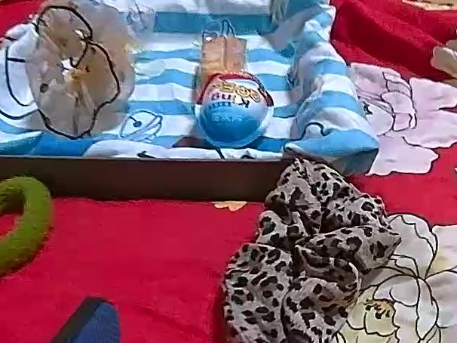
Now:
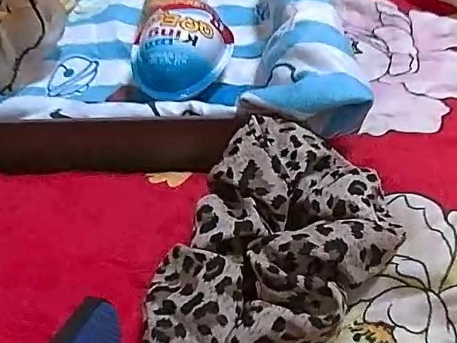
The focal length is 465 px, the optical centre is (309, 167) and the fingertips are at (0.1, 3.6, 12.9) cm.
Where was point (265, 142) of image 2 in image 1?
[306, 176]
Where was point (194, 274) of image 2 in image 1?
[259, 260]
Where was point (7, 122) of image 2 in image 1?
[99, 159]
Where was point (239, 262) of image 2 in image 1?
[289, 252]
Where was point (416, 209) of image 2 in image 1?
[409, 224]
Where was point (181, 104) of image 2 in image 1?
[239, 151]
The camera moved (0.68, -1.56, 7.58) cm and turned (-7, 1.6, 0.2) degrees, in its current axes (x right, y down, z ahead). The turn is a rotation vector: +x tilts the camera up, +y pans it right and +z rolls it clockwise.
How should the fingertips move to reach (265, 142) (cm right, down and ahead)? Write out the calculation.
In image 1: (306, 176)
Lens distortion: small
With the camera's turn undone = (306, 176) rotated by (7, -1.6, -0.2) degrees = (293, 119)
Parallax in x = 293 - 265 = 28 px
Pixels from centre = 293 - 309 = -16 px
Depth = (focal length · move right - pixels from centre · move ahead) / parallax = (465 · 0.68 - (-16) · 7.58) / 28 = (316.2 - (-121.28)) / 28 = 437.48 / 28 = 15.6 cm
Right of the camera = (x - centre x) · depth / focal length = (265 - 309) · 15.6 / 465 = -1.5 cm
Down from the camera = (y - centre y) · depth / focal length = (142 - 167) · 15.6 / 465 = -0.8 cm
Offset = (right, down, depth) - fingertips = (-1.5, -0.8, 15.6) - (0.1, 3.6, 12.9) = (-1.6, -4.4, 2.7) cm
Would closing now pinch that exact spot? no
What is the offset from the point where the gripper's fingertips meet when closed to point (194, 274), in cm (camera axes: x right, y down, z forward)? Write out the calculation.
In image 1: (259, 260)
Lens distortion: small
With the camera's turn undone = (259, 260) rotated by (7, -1.6, -0.2) degrees = (247, 202)
Parallax in y = 202 - 274 = -72 px
Pixels from centre = 202 - 167 = 35 px
Depth = (focal length · move down - pixels from centre · move ahead) / parallax = (465 · (-1.56) - 35 · 7.58) / (-72) = (-725.4 - 265.3) / (-72) = -990.7 / (-72) = 13.8 cm
Right of the camera ≈ -3.5 cm
Down from the camera ≈ 3.3 cm
Offset = (right, down, depth) - fingertips = (-3.5, 3.3, 13.8) - (0.1, 3.6, 12.9) = (-3.6, -0.3, 0.9) cm
Would closing now pinch that exact spot? maybe
